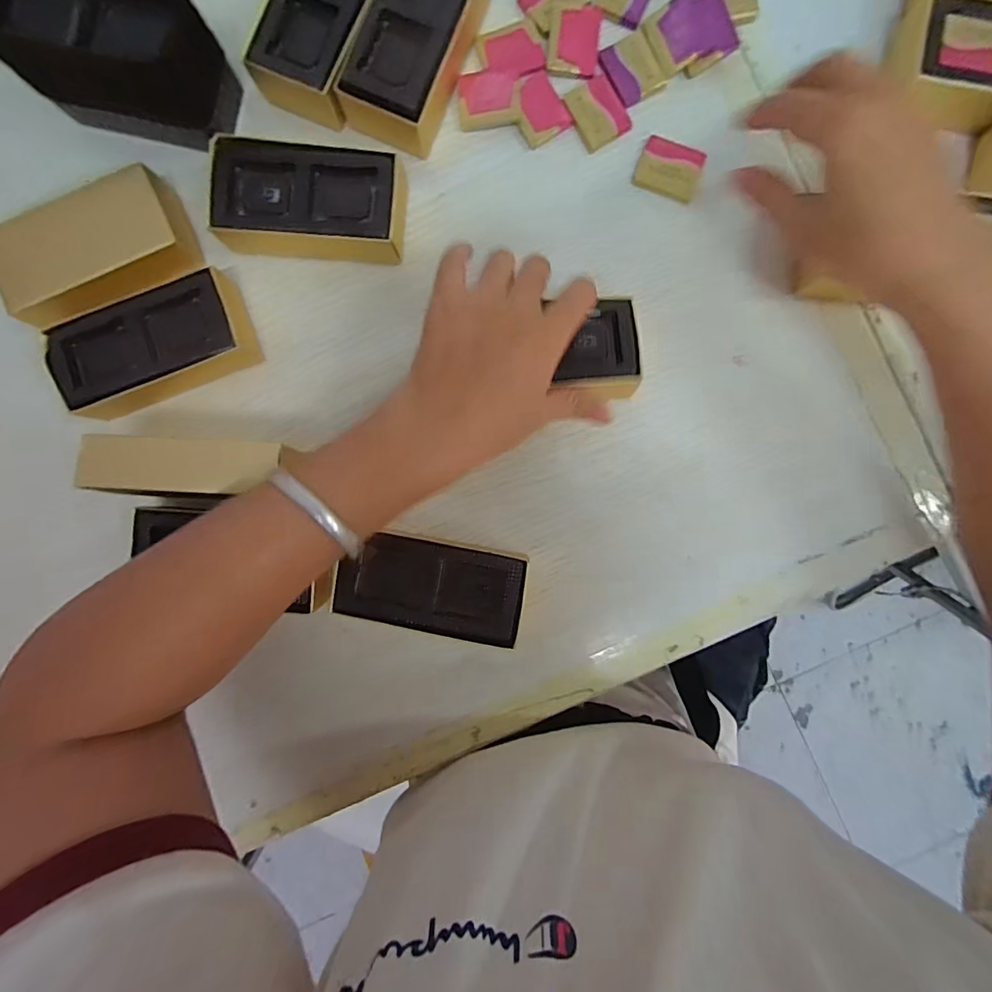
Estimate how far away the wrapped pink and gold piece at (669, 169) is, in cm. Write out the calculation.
Endpoints: (638, 158), (700, 181)
Real size: about 4.3 cm
Apparent size = sqrt((700 - 638)^2 + (181 - 158)^2) = 66 px
Focal length: about 470 px
Distance from the camera = focal length * real size / apparent size = 470 * 4.3 / 66 = 30.6 cm
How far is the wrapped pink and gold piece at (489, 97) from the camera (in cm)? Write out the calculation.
Endpoints: (457, 102), (518, 102)
Real size: about 4.0 cm
Apparent size = 518 - 457 = 61 px
Distance from the camera = focal length * real size / apparent size = 470 * 4.0 / 61 = 30.8 cm
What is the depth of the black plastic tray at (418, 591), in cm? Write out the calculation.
Endpoints: (336, 571), (522, 606)
Real size: about 12.1 cm
Apparent size = sqrt((522 - 336)^2 + (606 - 571)^2) = 189 px
Distance from the camera = focal length * real size / apparent size = 470 * 12.1 / 189 = 30.1 cm
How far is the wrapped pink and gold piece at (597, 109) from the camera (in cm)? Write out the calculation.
Endpoints: (578, 85), (613, 141)
Real size: about 4.3 cm
Apparent size = sqrt((613 - 578)^2 + (141 - 85)^2) = 66 px
Distance from the camera = focal length * real size / apparent size = 470 * 4.3 / 66 = 30.6 cm
